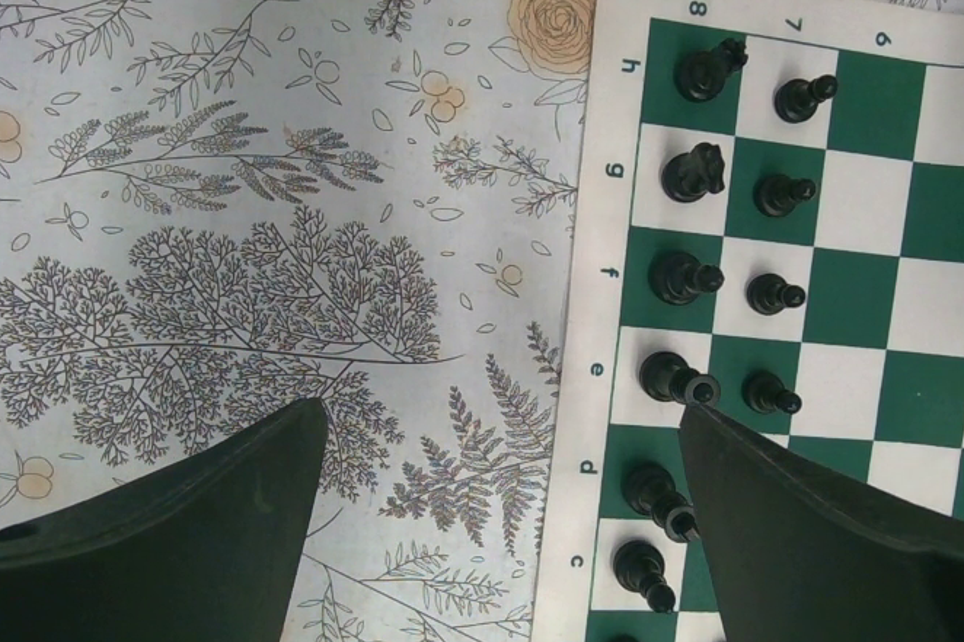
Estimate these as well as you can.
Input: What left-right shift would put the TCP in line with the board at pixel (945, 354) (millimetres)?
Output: I'd say 175 millimetres right.
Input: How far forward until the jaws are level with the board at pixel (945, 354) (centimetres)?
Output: 7.3 centimetres along the approach axis.
